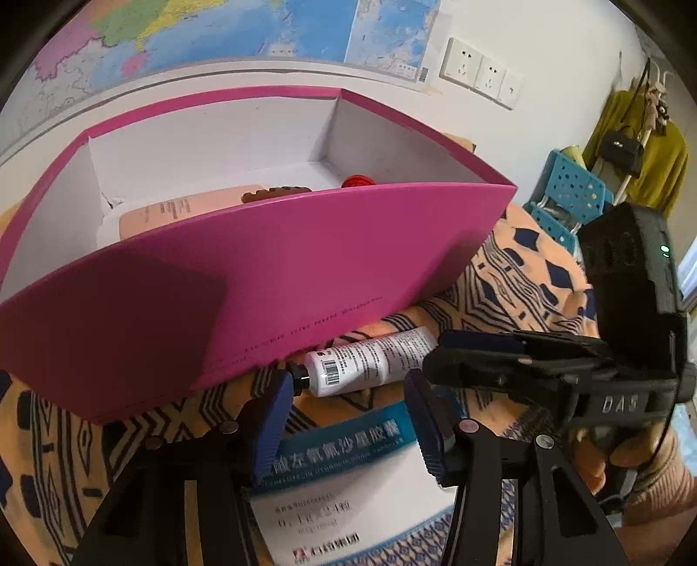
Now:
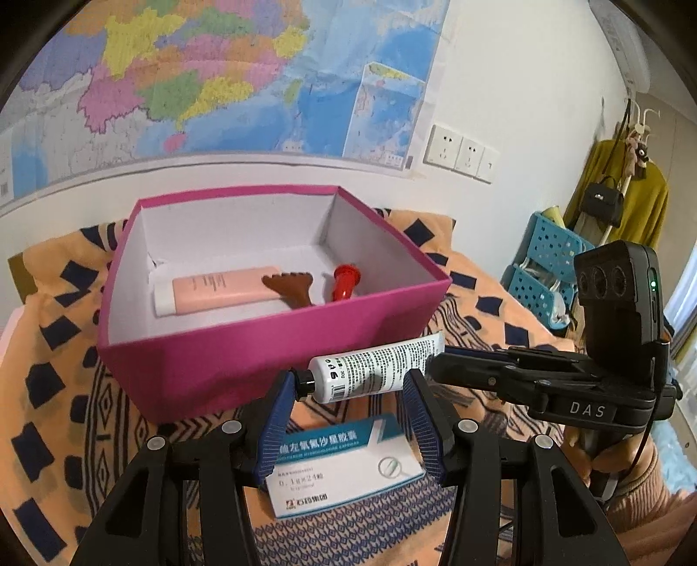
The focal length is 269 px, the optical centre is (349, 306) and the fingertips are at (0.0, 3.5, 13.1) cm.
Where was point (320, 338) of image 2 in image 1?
[323, 259]
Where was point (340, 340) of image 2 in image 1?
[354, 255]
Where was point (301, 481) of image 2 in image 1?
[314, 517]
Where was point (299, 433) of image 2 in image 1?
[309, 431]
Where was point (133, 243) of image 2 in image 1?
[73, 174]
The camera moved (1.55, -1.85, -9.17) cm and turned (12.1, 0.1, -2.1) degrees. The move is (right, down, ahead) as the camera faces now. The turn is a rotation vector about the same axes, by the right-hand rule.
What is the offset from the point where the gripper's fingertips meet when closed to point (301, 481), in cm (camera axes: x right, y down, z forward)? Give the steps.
In image 1: (314, 517)
Lens distortion: significant, but it mostly cancels in the depth
Without the rotation = (314, 517) rotated by (-12.1, -0.1, 2.1) degrees = (295, 627)
Disparity in y = 627 - 481 = 146 px
Pixels from centre = 627 - 306 = 321 px
Depth = (focal length * move down - pixels from centre * move ahead) / disparity = (269 * (-1.85) - 321 * (-9.17)) / 146 = (-497.65 - (-2943.57)) / 146 = 2445.92 / 146 = 16.8 cm
Right of the camera: about -3.6 cm
Down from the camera: about 13.1 cm
From the fingertips = (right, down, depth) - fingertips = (-3.6, 13.1, 16.8) - (0.0, 3.5, 13.1) = (-3.6, 9.6, 3.7) cm
Is that point where the fingertips would close? no
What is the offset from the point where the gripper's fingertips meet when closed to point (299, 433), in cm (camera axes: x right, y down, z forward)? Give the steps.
In image 1: (309, 431)
Lens distortion: small
Without the rotation = (309, 431) rotated by (-12.1, -0.1, 2.1) degrees = (297, 507)
Disparity in y = 507 - 433 = 74 px
Pixels from centre = 507 - 306 = 201 px
Depth = (focal length * move down - pixels from centre * move ahead) / disparity = (269 * (-1.85) - 201 * (-9.17)) / 74 = (-497.65 - (-1843.17)) / 74 = 1345.52 / 74 = 18.2 cm
Right of the camera: about -3.7 cm
Down from the camera: about 9.5 cm
From the fingertips = (right, down, depth) - fingertips = (-3.7, 9.5, 18.2) - (0.0, 3.5, 13.1) = (-3.7, 6.0, 5.1) cm
Is that point where the fingertips would close? no
